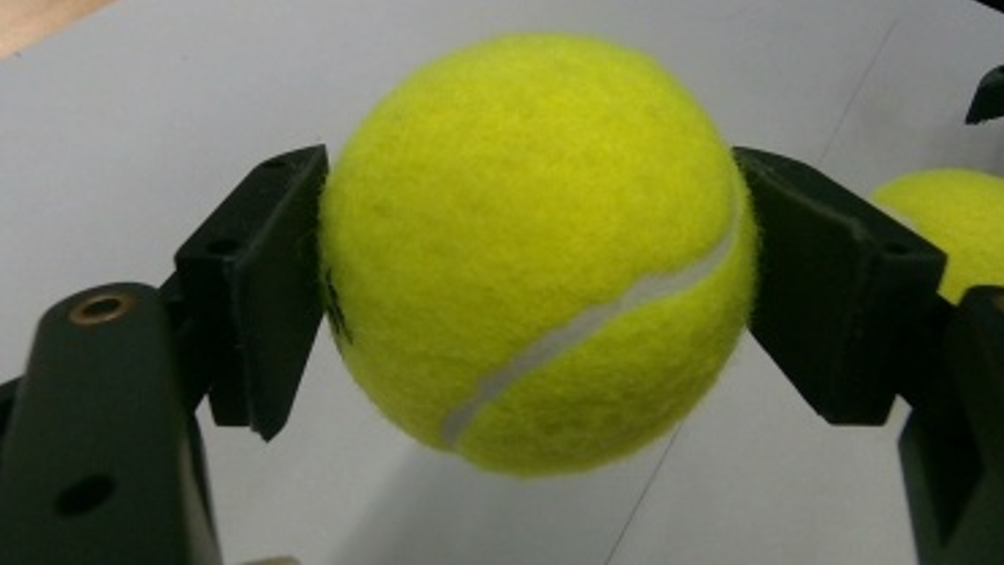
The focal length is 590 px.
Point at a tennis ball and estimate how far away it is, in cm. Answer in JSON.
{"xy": [538, 232], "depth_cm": 5.7}
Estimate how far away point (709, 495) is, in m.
0.190
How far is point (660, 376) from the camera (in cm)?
6.3
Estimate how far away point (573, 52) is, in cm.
6.8
